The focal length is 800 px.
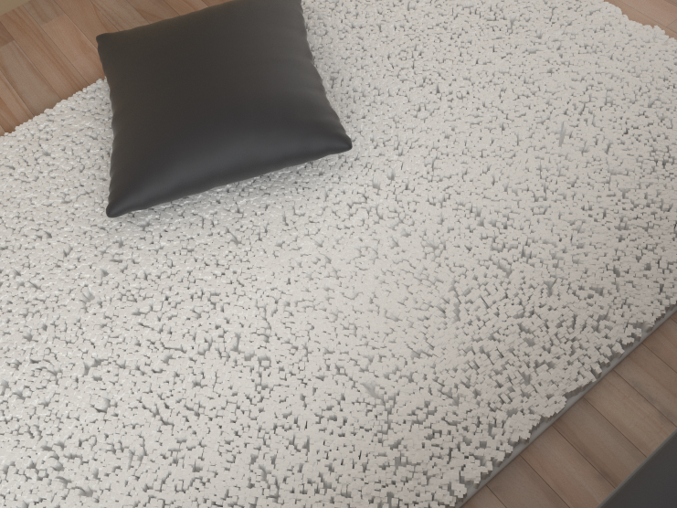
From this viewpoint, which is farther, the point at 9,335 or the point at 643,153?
the point at 643,153

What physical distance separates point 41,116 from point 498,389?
4.39 feet

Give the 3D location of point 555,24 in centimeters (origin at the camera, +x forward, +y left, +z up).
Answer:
(210, -58, 61)

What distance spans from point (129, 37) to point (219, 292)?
2.48 ft

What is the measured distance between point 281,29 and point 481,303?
825 millimetres

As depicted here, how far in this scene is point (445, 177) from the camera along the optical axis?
188cm

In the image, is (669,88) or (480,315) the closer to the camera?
(480,315)

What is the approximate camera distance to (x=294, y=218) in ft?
6.05

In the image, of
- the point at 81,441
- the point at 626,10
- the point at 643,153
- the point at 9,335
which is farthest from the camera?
the point at 626,10

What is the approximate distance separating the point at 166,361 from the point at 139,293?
168 millimetres

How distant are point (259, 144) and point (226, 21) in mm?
384

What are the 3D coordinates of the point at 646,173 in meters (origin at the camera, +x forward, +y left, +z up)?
(1.83, -0.69, 0.18)

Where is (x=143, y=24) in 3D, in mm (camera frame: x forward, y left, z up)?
(2291, 576, 675)

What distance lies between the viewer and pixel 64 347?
1.72 m

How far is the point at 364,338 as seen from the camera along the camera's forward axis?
1.69 meters

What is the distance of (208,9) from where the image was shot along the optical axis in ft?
6.58

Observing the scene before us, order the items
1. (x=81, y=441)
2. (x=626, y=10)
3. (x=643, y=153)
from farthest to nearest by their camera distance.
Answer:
(x=626, y=10) > (x=643, y=153) > (x=81, y=441)

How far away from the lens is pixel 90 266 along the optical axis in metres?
1.83

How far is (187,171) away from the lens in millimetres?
1800

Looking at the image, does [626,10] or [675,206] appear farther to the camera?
[626,10]

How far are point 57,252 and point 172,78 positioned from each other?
0.49m

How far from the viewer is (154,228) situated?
1.86m

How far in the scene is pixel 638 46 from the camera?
6.69 ft
